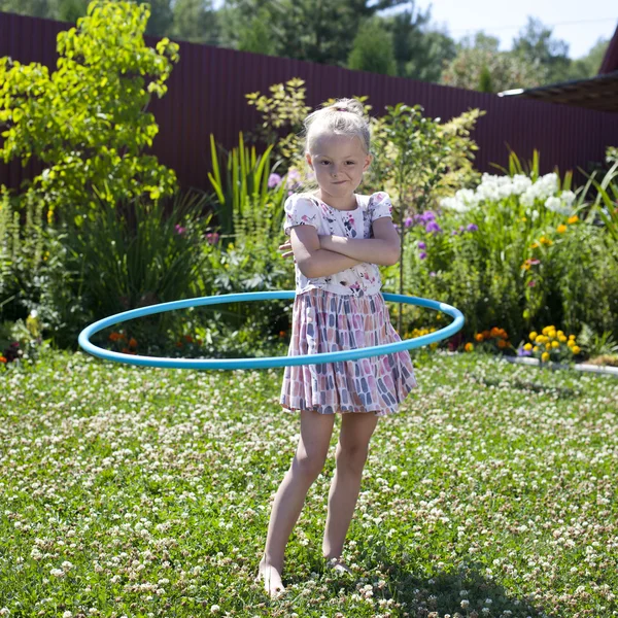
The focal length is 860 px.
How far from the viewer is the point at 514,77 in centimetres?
3253

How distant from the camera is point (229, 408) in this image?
15.8 feet

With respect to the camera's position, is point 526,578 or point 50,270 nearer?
point 526,578

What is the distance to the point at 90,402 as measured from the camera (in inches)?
191

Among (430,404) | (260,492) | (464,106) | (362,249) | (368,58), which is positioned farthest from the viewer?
(368,58)

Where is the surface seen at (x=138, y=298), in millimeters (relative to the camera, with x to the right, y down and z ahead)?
(-1276, -81, 6449)

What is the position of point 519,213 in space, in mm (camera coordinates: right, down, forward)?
(1910, -864, 7812)

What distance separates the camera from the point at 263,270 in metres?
6.82

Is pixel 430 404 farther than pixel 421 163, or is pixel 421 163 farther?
pixel 421 163

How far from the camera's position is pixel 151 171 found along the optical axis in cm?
715

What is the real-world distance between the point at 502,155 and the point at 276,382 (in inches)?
398

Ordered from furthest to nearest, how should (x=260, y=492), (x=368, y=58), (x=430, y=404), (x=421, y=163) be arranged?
(x=368, y=58)
(x=421, y=163)
(x=430, y=404)
(x=260, y=492)

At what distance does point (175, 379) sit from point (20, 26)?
498 centimetres

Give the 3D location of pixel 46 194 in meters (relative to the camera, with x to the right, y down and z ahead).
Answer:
(-2.17, -0.95, 7.15)

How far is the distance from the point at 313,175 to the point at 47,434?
7.09 ft

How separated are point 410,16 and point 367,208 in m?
31.3

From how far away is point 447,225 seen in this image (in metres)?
7.77

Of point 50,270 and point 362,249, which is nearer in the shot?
point 362,249

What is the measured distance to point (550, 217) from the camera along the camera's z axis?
7.62 metres

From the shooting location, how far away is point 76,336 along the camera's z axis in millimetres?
6289

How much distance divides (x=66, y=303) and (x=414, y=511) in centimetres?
385

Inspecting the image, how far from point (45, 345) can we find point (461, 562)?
13.1 ft

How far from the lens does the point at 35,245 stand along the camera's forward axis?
6855 millimetres
